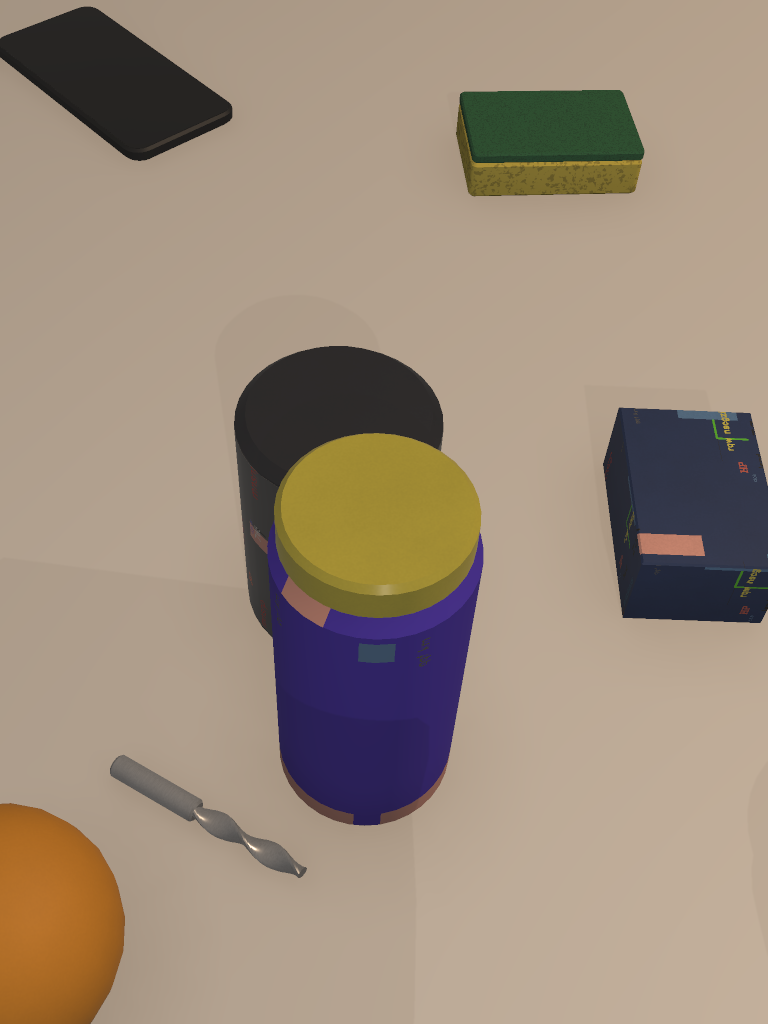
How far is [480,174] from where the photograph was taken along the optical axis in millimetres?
662

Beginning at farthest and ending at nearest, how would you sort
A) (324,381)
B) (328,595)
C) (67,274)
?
(67,274)
(324,381)
(328,595)

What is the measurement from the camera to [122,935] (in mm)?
373

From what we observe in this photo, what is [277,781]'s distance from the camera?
446 mm

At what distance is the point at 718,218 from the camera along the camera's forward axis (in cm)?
67.2

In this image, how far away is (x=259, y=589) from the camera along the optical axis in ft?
1.520

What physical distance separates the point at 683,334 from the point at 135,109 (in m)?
0.348

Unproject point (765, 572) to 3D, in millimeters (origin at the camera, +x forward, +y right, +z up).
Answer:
(471, 152, -24)

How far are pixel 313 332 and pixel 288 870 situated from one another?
28.3 centimetres

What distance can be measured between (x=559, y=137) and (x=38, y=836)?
18.90 inches

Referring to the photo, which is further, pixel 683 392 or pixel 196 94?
pixel 196 94

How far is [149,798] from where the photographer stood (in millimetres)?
437

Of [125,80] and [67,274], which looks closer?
[67,274]

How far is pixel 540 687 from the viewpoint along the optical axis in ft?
1.563

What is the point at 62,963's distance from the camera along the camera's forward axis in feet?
1.122

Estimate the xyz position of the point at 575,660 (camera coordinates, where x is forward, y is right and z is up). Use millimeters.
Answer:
(485, 78, -61)

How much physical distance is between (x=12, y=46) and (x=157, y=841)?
1.755 ft
